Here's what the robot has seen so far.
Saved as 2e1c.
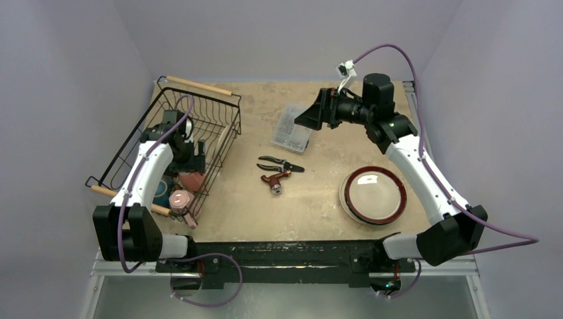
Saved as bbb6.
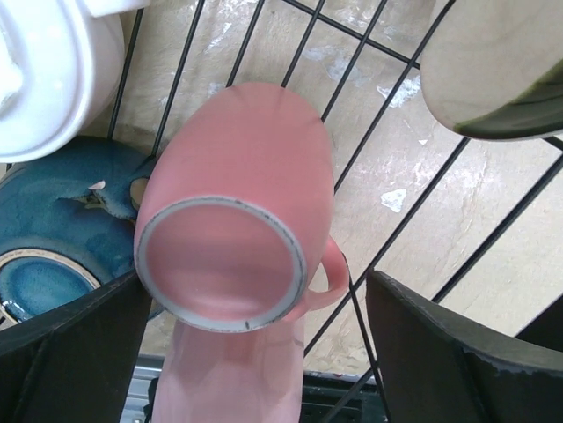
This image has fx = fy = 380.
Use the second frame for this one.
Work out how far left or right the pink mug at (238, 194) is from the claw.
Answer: 0.4 cm to the left.
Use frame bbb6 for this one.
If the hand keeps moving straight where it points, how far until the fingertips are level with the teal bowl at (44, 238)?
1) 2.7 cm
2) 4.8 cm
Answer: 1
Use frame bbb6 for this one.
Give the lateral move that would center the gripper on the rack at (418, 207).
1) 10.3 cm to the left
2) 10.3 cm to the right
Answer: 2
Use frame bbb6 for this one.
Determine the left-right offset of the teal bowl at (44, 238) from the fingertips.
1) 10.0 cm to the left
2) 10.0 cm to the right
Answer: 1
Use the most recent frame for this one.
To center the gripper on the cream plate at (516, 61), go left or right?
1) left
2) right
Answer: 2
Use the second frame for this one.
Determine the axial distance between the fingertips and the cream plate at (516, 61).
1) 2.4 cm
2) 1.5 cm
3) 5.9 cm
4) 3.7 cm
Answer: 3
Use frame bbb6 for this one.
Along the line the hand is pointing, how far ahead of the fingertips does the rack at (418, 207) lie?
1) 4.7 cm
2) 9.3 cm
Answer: 2
